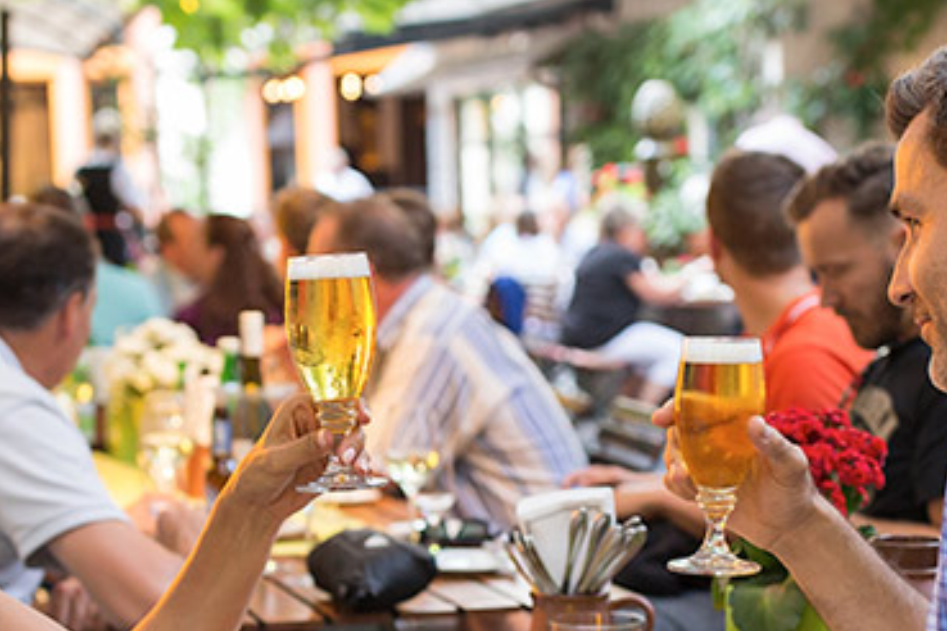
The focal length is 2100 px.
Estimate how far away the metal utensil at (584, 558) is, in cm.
259.6
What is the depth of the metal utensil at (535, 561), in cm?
261.7
